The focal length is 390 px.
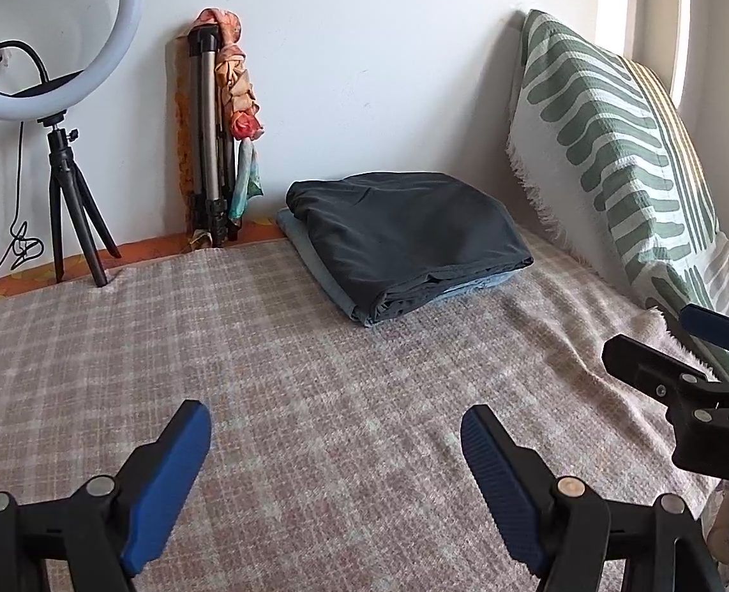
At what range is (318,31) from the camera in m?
0.466

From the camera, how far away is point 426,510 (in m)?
0.249

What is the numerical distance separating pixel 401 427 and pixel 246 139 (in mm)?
385

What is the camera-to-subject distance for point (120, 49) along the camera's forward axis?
0.305m

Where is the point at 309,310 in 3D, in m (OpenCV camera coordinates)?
(-0.058, 0.015, 0.413)

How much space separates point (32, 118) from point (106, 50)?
112 mm

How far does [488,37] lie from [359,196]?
0.414 m

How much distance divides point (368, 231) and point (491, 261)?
14.8 centimetres

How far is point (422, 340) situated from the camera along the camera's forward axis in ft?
1.287

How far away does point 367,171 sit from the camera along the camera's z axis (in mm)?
629

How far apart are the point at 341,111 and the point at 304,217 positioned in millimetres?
196

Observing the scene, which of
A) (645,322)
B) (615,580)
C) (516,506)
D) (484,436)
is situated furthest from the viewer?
(645,322)

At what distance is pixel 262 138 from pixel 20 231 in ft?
1.224

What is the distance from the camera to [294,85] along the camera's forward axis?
49.8 cm

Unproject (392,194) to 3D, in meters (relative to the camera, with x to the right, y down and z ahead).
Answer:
(0.038, -0.136, 0.523)

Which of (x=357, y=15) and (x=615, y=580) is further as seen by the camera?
(x=357, y=15)

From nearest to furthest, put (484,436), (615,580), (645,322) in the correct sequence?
(484,436)
(615,580)
(645,322)

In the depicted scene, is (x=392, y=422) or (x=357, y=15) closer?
(x=392, y=422)

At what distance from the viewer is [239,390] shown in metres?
0.318

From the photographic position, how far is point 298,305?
1.365 feet

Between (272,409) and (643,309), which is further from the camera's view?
(643,309)

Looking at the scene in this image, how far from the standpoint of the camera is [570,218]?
0.605 m

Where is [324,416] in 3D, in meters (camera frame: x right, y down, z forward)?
(-0.031, 0.097, 0.308)
